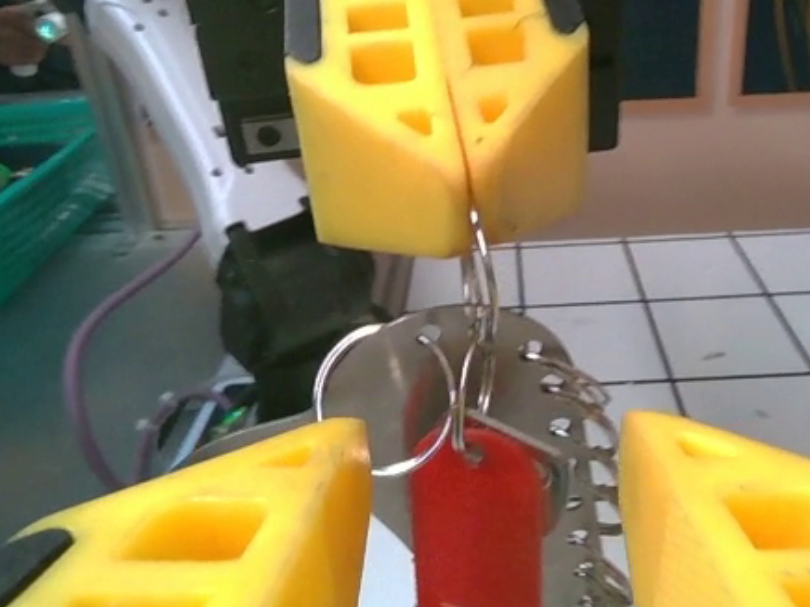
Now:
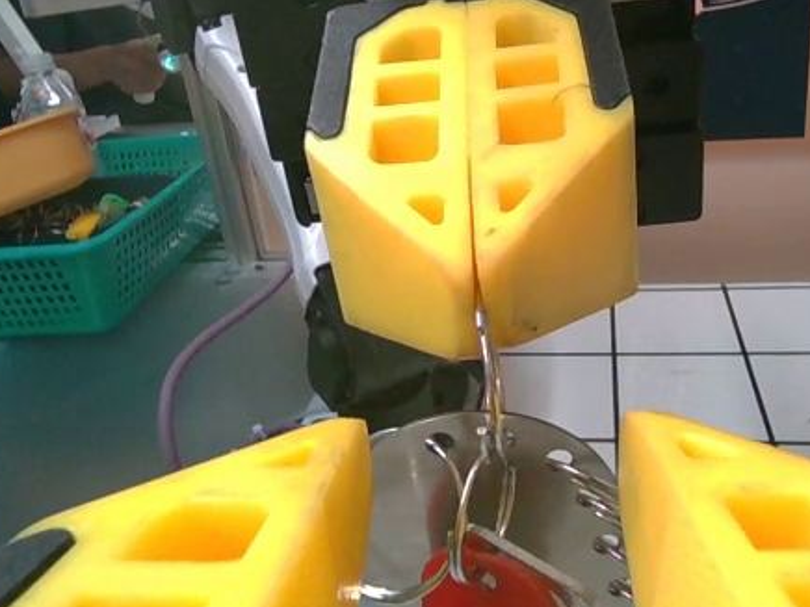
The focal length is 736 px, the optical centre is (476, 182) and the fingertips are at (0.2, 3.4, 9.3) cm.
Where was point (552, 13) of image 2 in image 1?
out of view
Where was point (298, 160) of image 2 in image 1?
[236, 99]
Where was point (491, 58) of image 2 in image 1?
out of view
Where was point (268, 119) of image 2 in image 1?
[208, 57]
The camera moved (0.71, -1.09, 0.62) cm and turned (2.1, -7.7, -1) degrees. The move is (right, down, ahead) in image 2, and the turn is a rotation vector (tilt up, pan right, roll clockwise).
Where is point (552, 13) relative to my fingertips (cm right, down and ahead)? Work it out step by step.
Match in image 1: out of view, so can't triangulate
Estimated depth ≈ 13.2 cm
Right of the camera = (x - centre x) * depth / focal length = (552 - 476) * 13.2 / 736 = 1.4 cm
Down from the camera = (y - centre y) * depth / focal length = (13 - 182) * 13.2 / 736 = -3.0 cm
From the fingertips = (right, down, depth) - fingertips = (1.4, -3.0, 13.2) - (0.2, 3.4, 9.3) = (1.2, -6.4, 3.9) cm
Between the fingers? no
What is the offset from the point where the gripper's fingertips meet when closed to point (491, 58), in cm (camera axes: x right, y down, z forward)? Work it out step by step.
Match in image 1: out of view, so can't triangulate
Estimated depth ≈ 12.3 cm
Right of the camera = (x - centre x) * depth / focal length = (491 - 476) * 12.3 / 736 = 0.3 cm
Down from the camera = (y - centre y) * depth / focal length = (58 - 182) * 12.3 / 736 = -2.1 cm
From the fingertips = (right, down, depth) - fingertips = (0.3, -2.1, 12.3) - (0.2, 3.4, 9.3) = (0.1, -5.5, 3.0) cm
Between the fingers? no
